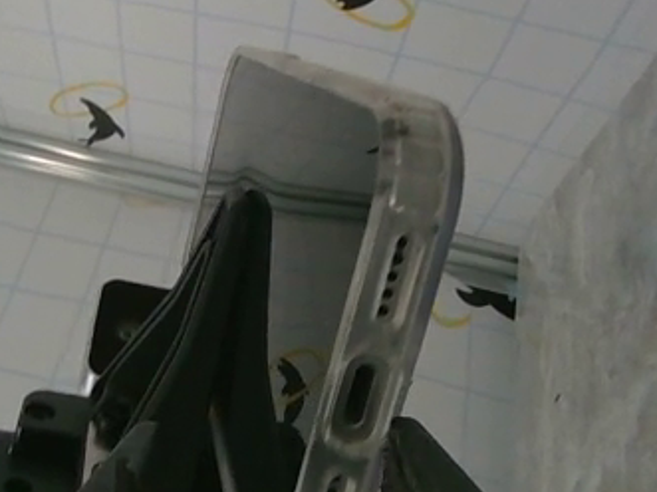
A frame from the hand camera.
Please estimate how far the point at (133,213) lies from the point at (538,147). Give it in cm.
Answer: My estimate is 44.5 cm.
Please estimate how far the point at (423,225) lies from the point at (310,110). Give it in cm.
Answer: My estimate is 4.9 cm.
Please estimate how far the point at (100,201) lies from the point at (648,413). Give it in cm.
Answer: My estimate is 61.1 cm.
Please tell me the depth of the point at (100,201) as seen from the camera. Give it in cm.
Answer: Estimated at 87.9 cm.
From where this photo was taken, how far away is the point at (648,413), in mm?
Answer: It's about 509 mm away.
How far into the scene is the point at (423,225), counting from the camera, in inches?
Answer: Approximately 3.7 in.
